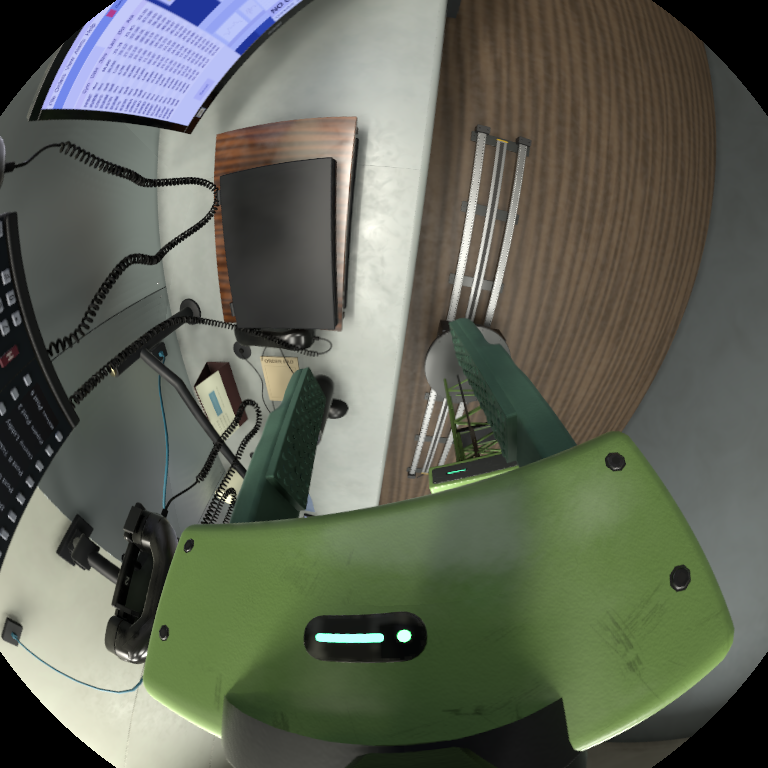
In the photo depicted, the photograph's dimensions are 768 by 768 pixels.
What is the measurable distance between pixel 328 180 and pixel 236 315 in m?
0.33

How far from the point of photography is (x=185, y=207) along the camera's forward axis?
18.96 inches

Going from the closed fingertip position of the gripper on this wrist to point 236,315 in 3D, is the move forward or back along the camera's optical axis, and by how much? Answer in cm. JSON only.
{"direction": "forward", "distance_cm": 39.0}

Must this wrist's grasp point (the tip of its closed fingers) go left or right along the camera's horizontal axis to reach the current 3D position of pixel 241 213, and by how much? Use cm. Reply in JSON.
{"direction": "left", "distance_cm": 26.5}

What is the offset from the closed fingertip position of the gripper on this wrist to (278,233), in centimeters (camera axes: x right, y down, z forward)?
(-19.0, -25.8, 29.1)

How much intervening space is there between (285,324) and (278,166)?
1.027ft

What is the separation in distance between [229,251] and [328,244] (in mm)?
207

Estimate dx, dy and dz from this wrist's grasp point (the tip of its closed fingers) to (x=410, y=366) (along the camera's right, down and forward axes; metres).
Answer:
(0.172, -0.099, 1.676)

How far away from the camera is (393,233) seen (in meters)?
0.53

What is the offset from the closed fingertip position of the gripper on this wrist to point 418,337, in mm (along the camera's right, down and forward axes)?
(211, -270, 1554)

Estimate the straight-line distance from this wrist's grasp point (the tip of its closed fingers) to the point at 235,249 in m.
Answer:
0.49

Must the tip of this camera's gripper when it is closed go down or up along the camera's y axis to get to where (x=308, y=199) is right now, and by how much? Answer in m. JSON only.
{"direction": "up", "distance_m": 0.302}

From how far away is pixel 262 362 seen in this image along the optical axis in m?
0.72

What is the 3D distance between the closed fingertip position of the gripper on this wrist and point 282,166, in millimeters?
457

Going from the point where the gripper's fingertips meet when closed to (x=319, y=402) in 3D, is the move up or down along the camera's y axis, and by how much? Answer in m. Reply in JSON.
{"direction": "down", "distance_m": 0.023}

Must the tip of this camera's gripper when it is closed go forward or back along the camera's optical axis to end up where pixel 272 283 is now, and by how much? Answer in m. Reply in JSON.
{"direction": "forward", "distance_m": 0.347}

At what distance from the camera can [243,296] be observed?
1.673 feet

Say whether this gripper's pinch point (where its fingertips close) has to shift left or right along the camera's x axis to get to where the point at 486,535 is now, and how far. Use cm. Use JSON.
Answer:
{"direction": "right", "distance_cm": 1.6}

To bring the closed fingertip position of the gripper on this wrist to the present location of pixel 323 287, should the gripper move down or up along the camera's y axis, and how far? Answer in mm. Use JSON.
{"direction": "up", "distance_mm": 165}

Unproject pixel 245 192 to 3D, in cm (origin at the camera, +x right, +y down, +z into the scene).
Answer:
(-25.3, -34.9, 38.8)
